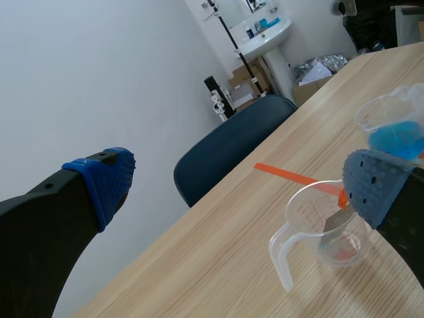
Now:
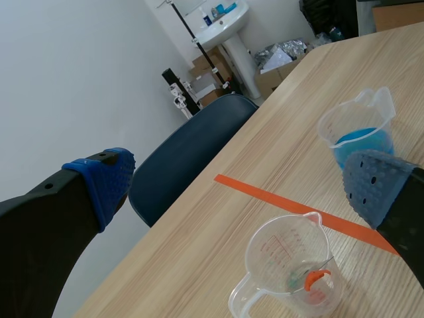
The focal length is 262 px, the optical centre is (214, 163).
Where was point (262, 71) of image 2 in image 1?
[300, 83]
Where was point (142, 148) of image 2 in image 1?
[181, 146]
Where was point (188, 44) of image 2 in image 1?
[230, 55]
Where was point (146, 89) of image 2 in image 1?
[188, 93]
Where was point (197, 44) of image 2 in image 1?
[240, 54]
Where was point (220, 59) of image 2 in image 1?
[260, 70]
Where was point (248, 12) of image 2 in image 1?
[291, 27]
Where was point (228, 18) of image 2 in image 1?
[270, 31]
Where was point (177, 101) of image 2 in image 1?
[216, 107]
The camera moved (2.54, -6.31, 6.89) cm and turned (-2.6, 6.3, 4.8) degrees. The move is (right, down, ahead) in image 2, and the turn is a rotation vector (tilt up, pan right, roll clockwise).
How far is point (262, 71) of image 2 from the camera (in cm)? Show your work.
Match in image 1: (300, 83)
Lens distortion: small
With the camera's turn undone = (300, 83) rotated by (2.6, -6.3, -4.8) degrees = (263, 67)
Shift in y = 67 − 71 = -4 px, too small to triangulate
Estimated depth ≈ 236.4 cm
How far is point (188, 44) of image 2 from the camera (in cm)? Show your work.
Match in image 1: (230, 55)
Lens distortion: small
With the camera's turn undone = (230, 55) rotated by (2.6, -6.3, -4.8) degrees = (191, 41)
Shift in x = 191 − 188 = 3 px, too small to triangulate
Estimated depth ≈ 264.3 cm
